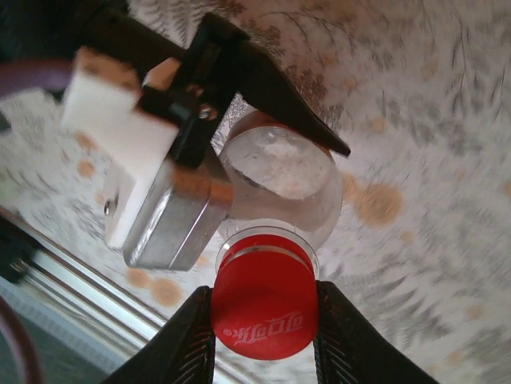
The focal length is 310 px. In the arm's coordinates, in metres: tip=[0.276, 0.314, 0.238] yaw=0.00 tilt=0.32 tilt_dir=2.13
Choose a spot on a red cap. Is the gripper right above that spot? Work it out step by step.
Red cap: at (265, 316)
Spot straight below the gripper: (263, 299)
Error right in the image ≈ 0.002 m
Error up in the image ≈ 0.003 m
Image right, in the arm's axes = (cos(yaw), sin(yaw)) = (cos(0.00), sin(0.00)) = (1.000, 0.000)
Image up, in the arm's axes = (-sin(yaw), cos(yaw)) = (0.000, 1.000)
Move = error right × image right + error up × image up = 0.002 × (1.000, 0.000) + 0.003 × (0.000, 1.000) = (0.002, 0.003) m
Target = tip + move = (0.276, 0.314) + (0.002, 0.003) = (0.278, 0.317) m
Length of the move = √(0.002² + 0.003²) = 0.004 m
Lined up (within 0.02 m)? 0.004 < 0.02, so yes
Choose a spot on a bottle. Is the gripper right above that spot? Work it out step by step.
Bottle: at (256, 294)
Spot straight below the gripper: (263, 299)
Error right in the image ≈ 0.000 m
Error up in the image ≈ 0.009 m
Image right, in the arm's axes = (cos(yaw), sin(yaw)) = (cos(0.00), sin(0.00)) = (1.000, 0.000)
Image up, in the arm's axes = (-sin(yaw), cos(yaw)) = (0.000, 1.000)
Move = error right × image right + error up × image up = 0.000 × (1.000, 0.000) + 0.009 × (0.000, 1.000) = (0.000, 0.009) m
Target = tip + move = (0.276, 0.314) + (0.000, 0.009) = (0.276, 0.323) m
Length of the move = √(0.000² + 0.009²) = 0.009 m
Lined up (within 0.02 m)? 0.009 < 0.02, so yes
